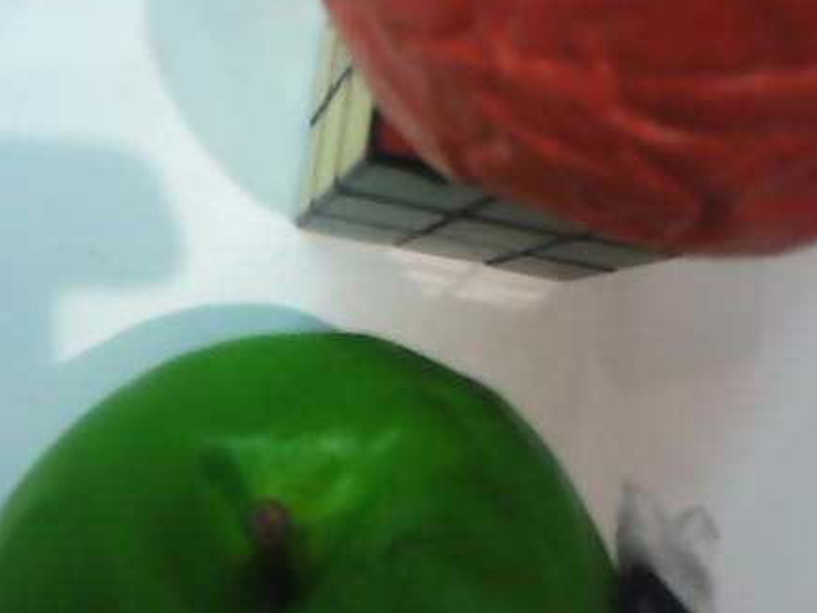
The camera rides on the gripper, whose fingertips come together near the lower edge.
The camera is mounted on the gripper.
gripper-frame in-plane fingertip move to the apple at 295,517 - Right by 0.0 inches, up by 0.4 inches
